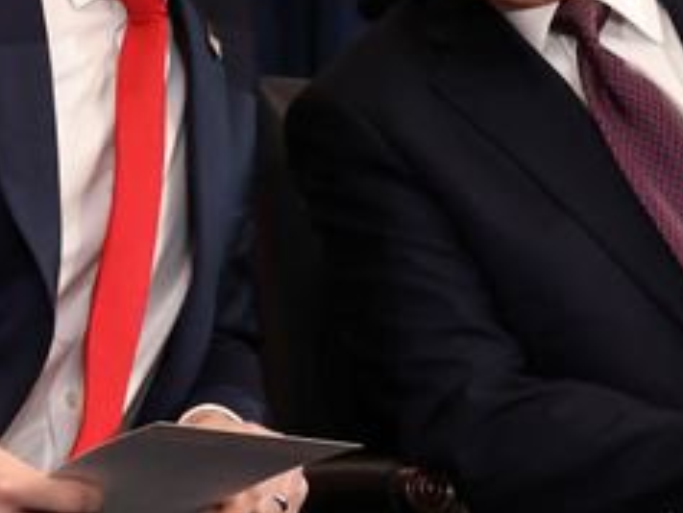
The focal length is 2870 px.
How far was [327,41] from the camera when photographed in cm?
543

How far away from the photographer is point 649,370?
288 centimetres

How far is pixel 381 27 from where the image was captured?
3.10 metres

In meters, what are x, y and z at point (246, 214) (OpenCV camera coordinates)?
(-0.09, -0.04, 2.76)

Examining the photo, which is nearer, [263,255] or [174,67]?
[174,67]

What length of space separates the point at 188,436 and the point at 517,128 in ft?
3.06

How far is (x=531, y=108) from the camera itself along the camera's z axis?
2.97 m

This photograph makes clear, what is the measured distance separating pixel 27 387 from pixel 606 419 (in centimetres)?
58

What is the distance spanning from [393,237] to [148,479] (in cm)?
77

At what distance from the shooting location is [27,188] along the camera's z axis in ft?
7.99

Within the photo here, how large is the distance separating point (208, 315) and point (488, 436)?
0.32 metres

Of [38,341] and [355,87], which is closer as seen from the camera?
[38,341]

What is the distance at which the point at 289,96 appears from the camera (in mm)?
3430

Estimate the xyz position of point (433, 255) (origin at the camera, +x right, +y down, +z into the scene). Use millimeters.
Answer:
(93, -1, 2909)

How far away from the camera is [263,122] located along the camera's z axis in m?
3.25

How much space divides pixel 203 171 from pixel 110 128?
0.10 metres

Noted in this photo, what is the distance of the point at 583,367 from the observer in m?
2.89

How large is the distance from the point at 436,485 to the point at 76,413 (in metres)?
0.42

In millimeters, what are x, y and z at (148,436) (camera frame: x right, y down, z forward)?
(-141, 131, 2109)

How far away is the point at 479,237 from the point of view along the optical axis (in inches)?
115
